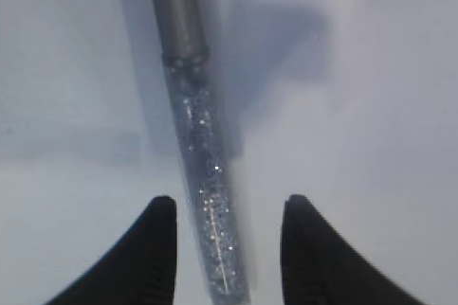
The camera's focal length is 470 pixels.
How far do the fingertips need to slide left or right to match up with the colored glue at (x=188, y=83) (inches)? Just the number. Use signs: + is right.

-0.5

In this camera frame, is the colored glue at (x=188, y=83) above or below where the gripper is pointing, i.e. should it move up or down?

up

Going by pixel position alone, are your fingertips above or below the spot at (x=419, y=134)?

below

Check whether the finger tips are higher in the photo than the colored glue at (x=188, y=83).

no

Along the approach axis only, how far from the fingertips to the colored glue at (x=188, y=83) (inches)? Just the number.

1.1

